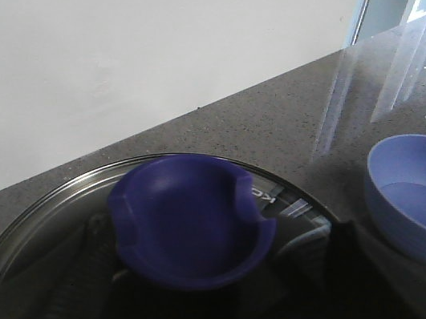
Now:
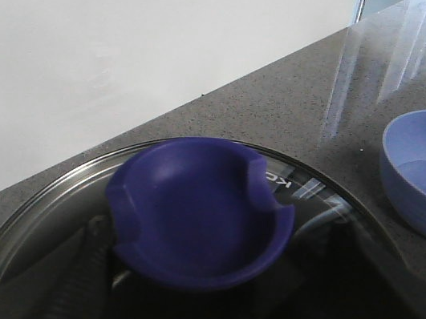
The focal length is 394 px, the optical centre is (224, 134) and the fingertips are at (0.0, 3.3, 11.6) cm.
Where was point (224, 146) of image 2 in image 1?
[214, 163]
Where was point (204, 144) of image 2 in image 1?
[198, 162]
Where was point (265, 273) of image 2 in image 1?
[247, 279]
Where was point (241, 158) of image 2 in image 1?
[229, 175]
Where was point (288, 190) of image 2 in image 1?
[276, 207]
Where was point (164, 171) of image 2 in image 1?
[161, 184]
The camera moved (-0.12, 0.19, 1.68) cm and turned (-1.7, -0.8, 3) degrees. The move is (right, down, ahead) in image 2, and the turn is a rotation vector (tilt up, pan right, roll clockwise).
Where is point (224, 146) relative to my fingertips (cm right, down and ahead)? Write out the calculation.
Match in image 1: (214, 163)
Lens distortion: small
Without the rotation = (214, 163) rotated by (1.7, 0.8, -3) degrees = (221, 152)
Shift in y = 152 - 146 = 6 px, too small to triangulate
Depth by eye ≈ 14.2 cm
Right of the camera = (x - centre x) * depth / focal length = (224 - 224) * 14.2 / 394 = 0.0 cm
Down from the camera = (y - centre y) * depth / focal length = (146 - 134) * 14.2 / 394 = 0.4 cm
From the fingertips = (right, down, depth) - fingertips = (0.0, 0.4, 14.2) - (0.0, 3.3, 11.6) = (0.0, -2.9, 2.6) cm
Is that point where the fingertips would close? no
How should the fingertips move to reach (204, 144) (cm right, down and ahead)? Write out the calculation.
Match in image 1: (198, 162)
Lens distortion: small
Without the rotation = (198, 162) rotated by (1.7, 0.8, -3) degrees = (205, 151)
Shift in y = 151 - 144 = 7 px, too small to triangulate
Depth by eye ≈ 14.3 cm
Right of the camera = (x - centre x) * depth / focal length = (204 - 224) * 14.3 / 394 = -0.7 cm
Down from the camera = (y - centre y) * depth / focal length = (144 - 134) * 14.3 / 394 = 0.4 cm
From the fingertips = (right, down, depth) - fingertips = (-0.7, 0.4, 14.3) - (0.0, 3.3, 11.6) = (-0.7, -2.9, 2.7) cm
Is that point where the fingertips would close? no
